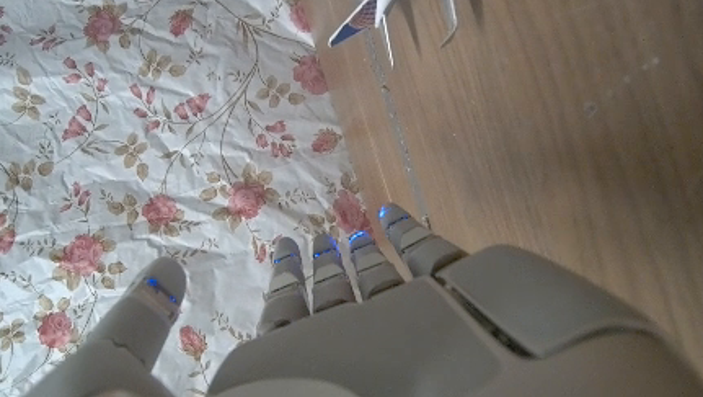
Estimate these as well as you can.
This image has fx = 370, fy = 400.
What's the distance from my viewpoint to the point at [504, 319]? Approximately 2.5 inches.
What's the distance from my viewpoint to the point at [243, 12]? Approximately 22.3 inches.
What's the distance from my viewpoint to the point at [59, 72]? Approximately 19.9 inches.
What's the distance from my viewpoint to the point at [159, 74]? Approximately 20.8 inches.
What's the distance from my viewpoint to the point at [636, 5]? Approximately 4.1 inches.
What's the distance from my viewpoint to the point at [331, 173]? Approximately 21.9 inches.
